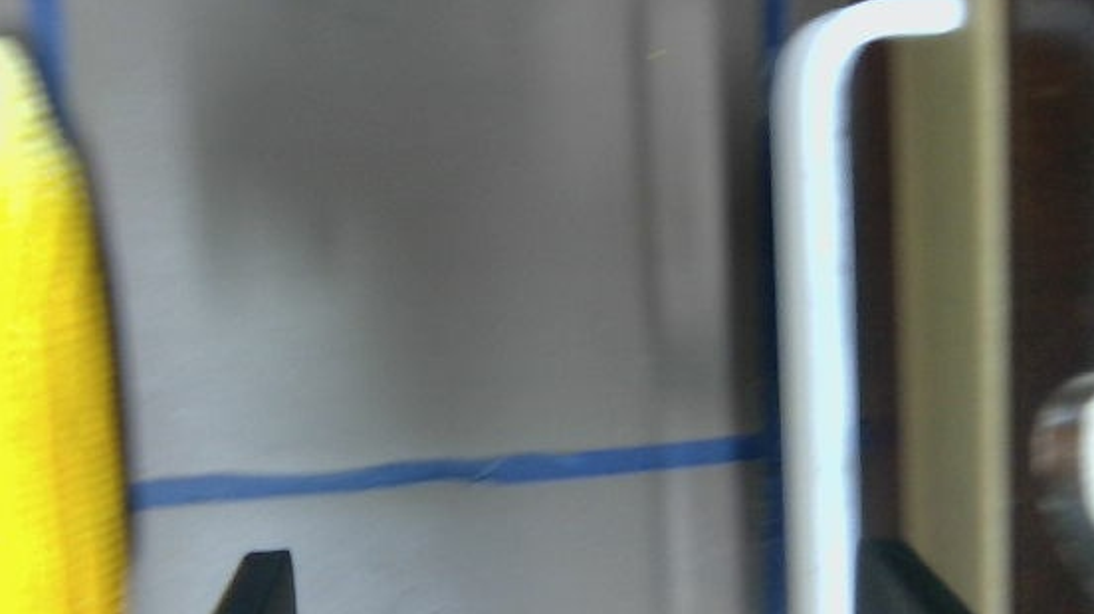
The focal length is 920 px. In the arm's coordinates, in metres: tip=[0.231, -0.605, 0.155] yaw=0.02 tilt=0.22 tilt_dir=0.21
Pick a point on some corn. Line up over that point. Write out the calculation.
Corn: pixel (22, 393)
Going straight down, the gripper lands at: (435, 370)
Error right in the image ~ -0.119 m
Error up in the image ~ 0.012 m (measured parallel to the ground, though from here the point appears below the landing spot)
Image right, in the arm's axes = (cos(yaw), sin(yaw)) = (cos(0.02), sin(0.02)) = (1.000, 0.020)
Image up, in the arm's axes = (-sin(yaw), cos(yaw)) = (-0.020, 1.000)
Move = error right * image right + error up * image up = -0.119 * (1.000, 0.020) + 0.012 * (-0.020, 1.000) = (-0.119, 0.010) m
New position = tip + move = (0.231, -0.605) + (-0.119, 0.010) = (0.112, -0.595) m
Distance to move = sqrt((-0.119)**2 + 0.010**2) = 0.119 m
Lined up to begin with (within 0.02 m)? 0.119 >= 0.02, so no
